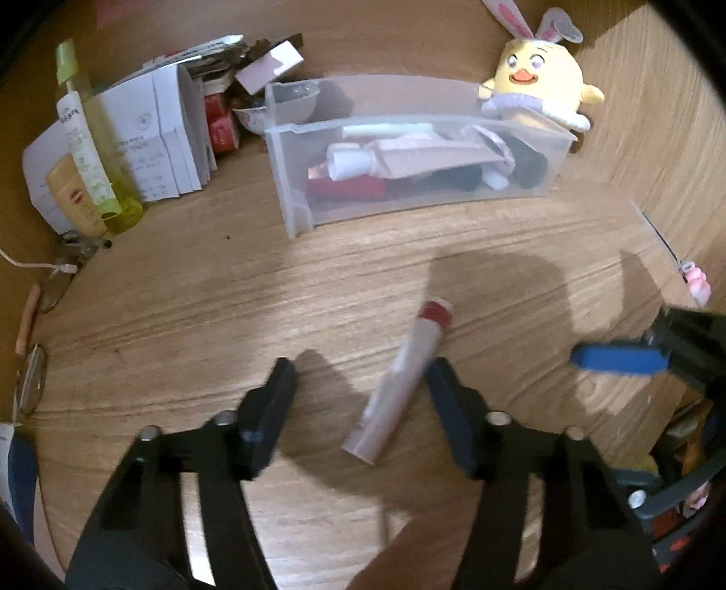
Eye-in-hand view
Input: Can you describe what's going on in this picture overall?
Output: Two black gripper fingers reach over a wooden tabletop toward a pale stick-shaped object with a red end. Behind it are a translucent plastic bin with things inside, a yellow plush toy, and a cluster of papers and bottles on the left. Some other items sit along the edges of the table.
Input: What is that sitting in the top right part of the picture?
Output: It is a yellow plush chick wearing bunny ears.
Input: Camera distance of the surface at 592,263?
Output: 174 mm
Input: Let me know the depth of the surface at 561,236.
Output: 192 mm
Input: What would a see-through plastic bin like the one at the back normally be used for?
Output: Storing and organizing small items.
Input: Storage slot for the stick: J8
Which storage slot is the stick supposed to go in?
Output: The stick should go in slot J8.
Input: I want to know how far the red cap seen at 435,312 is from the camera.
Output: 134 mm
